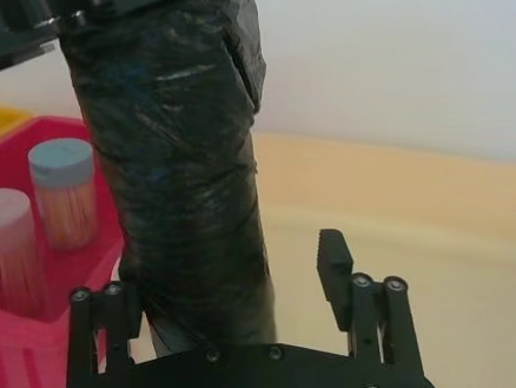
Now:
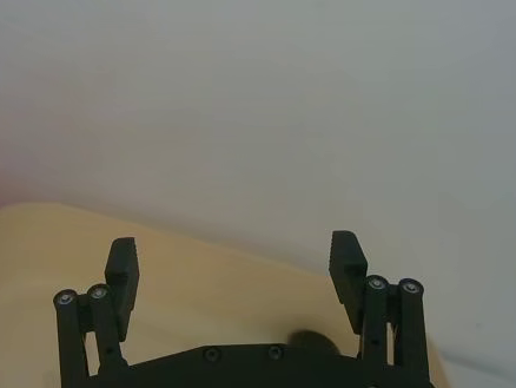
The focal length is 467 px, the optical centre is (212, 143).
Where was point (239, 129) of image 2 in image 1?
[418, 40]
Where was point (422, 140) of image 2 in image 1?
out of view
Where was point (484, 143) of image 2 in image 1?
out of view
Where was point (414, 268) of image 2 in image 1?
out of view
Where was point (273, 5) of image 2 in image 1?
out of view
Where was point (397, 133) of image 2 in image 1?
out of view
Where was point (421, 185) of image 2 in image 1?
out of view
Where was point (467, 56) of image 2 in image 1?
out of view
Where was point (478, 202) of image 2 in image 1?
out of view
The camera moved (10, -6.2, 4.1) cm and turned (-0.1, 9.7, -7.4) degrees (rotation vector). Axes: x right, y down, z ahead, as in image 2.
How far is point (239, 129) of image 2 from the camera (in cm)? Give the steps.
Same point in image 1: (418, 40)
Lens distortion: small
Without the rotation = (418, 40) rotated by (0.1, -9.7, 7.4) degrees = (340, 66)
Parallax in x = 340 - 239 = 101 px
Pixels from centre = 340 - 212 = 128 px
Depth = (focal length · move right - pixels from centre · move ahead) / parallax = (467 · 10 - 128 · 4.1) / 101 = (4670 - 524.8) / 101 = 4145.2 / 101 = 41.0 cm
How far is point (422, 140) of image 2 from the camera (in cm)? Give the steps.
Same point in image 1: out of view, so can't triangulate
Depth by eye ≈ 39.0 cm
